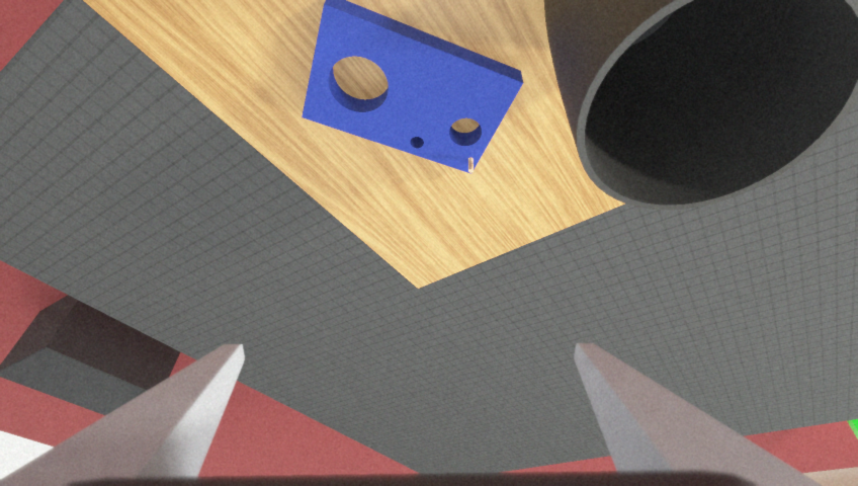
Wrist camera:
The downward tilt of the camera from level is 43 degrees.
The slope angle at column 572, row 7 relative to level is 89 degrees.
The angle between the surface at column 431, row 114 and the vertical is 90 degrees.
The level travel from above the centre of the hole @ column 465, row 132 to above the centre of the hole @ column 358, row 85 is 105 mm.
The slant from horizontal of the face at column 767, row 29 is 88 degrees.
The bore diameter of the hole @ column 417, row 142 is 13 mm.
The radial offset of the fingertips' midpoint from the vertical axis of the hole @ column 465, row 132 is 135 mm.
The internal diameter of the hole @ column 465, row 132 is 30 mm.
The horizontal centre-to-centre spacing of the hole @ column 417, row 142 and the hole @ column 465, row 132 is 47 mm.
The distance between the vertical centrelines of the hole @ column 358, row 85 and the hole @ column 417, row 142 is 75 mm.
